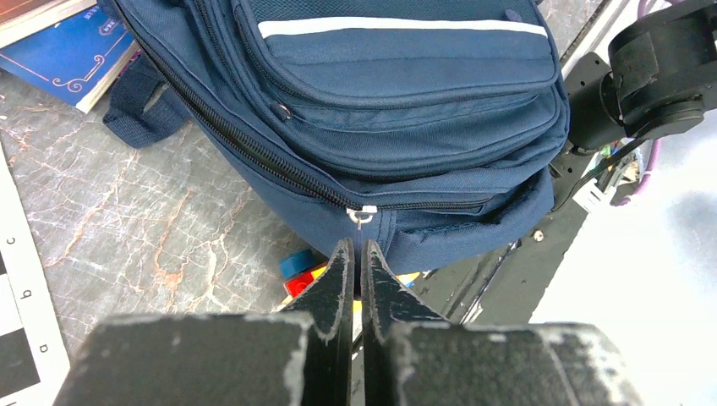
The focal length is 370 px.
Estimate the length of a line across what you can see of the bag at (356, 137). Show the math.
Actual span ~ 31.9 cm
Edges: (122, 137), (566, 137)
Span in pixels = 566 - 122 = 444 px
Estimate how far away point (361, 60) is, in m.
0.197
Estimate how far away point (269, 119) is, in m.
0.183
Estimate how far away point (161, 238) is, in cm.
26.7
